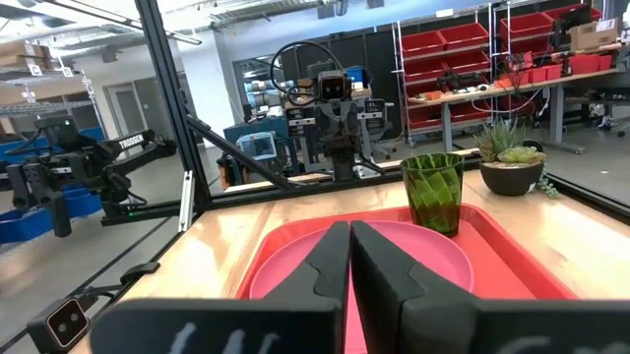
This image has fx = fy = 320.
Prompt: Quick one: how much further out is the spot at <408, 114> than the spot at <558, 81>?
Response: ~3.3 feet.

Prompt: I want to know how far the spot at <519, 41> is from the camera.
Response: ~11.9 feet.

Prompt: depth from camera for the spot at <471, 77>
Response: ~10.8 feet.

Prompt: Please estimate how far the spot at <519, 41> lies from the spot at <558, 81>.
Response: ~4.0 feet.

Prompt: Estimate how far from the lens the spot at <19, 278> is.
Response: ~7.4 feet.

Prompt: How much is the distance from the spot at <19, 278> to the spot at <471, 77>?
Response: ~14.0 feet.

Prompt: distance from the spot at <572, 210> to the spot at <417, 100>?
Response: ~9.8 feet.

